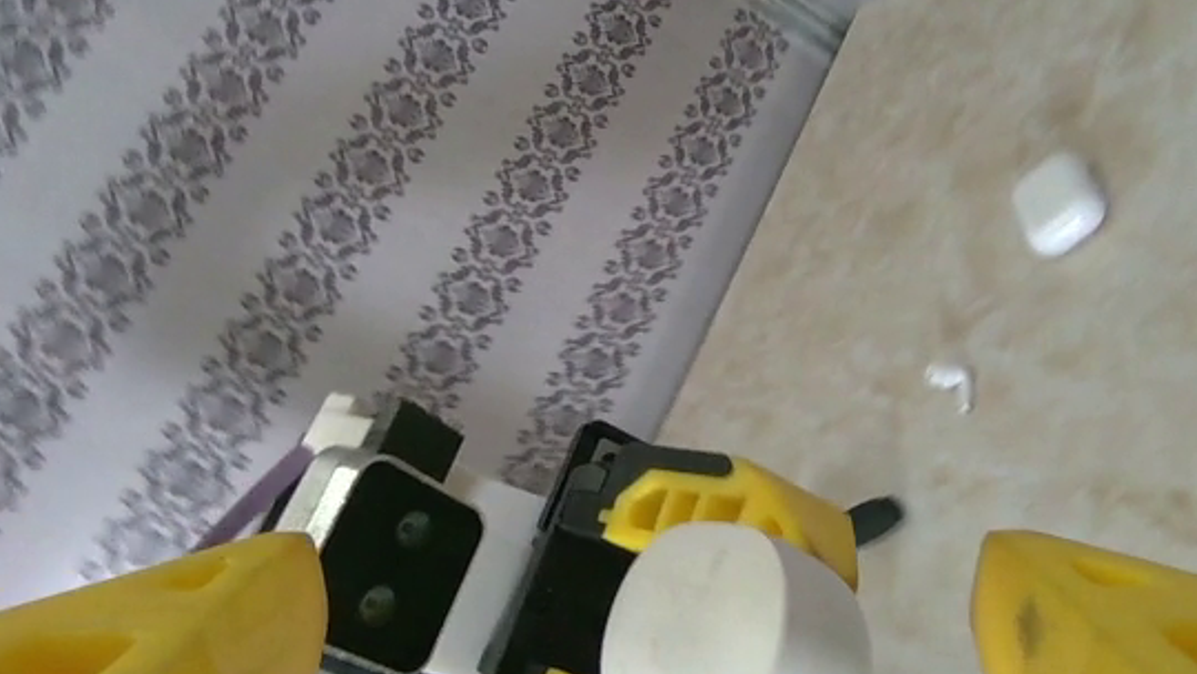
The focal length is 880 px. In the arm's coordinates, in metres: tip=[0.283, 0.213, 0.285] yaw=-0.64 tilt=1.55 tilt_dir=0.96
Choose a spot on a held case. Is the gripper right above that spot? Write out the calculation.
Held case: at (734, 637)
Spot straight below the gripper: below the picture
Error right in the picture ≈ -0.035 m
Error up in the picture ≈ 0.032 m
Picture right, in the arm's axes = (cos(yaw), sin(yaw)) = (cos(-0.64), sin(-0.64)) = (0.802, -0.597)
Picture up, in the arm's axes = (-sin(yaw), cos(yaw)) = (0.597, 0.802)
Move = error right × picture right + error up × picture up = -0.035 × (0.802, -0.597) + 0.032 × (0.597, 0.802) = (-0.009, 0.047) m
New position = tip + move = (0.283, 0.213) + (-0.009, 0.047) = (0.274, 0.260) m
Length of the move = √((-0.009)² + 0.047²) = 0.048 m
Lined up (within 0.02 m)? 0.048 ≥ 0.02, so no
